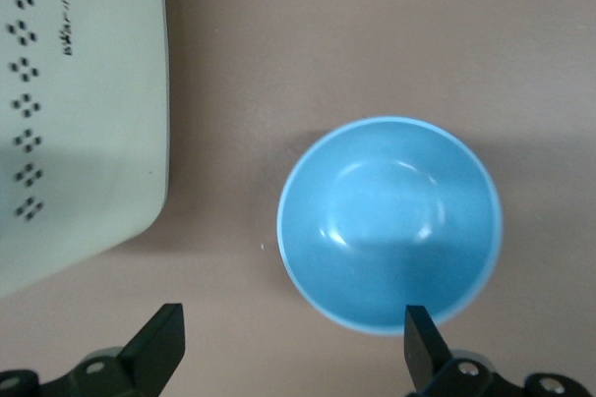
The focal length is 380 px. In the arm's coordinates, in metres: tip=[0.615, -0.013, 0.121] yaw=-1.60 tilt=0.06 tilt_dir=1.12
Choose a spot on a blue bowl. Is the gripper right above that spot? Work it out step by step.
Blue bowl: pixel (389, 219)
Going straight down, the gripper lands at: (305, 283)
Error right in the image ≈ 0.055 m
Error up in the image ≈ 0.031 m
Image right, in the arm's axes = (cos(yaw), sin(yaw)) = (cos(-1.60), sin(-1.60)) = (-0.029, -1.000)
Image up, in the arm's axes = (-sin(yaw), cos(yaw)) = (1.000, -0.029)
Move = error right · image right + error up · image up = 0.055 · (-0.029, -1.000) + 0.031 · (1.000, -0.029) = (0.029, -0.056) m
Target = tip + move = (0.615, -0.013) + (0.029, -0.056) = (0.644, -0.069) m
Distance to move = √(0.029² + (-0.056)²) = 0.063 m
Lined up (within 0.02 m)? 0.063 ≥ 0.02, so no
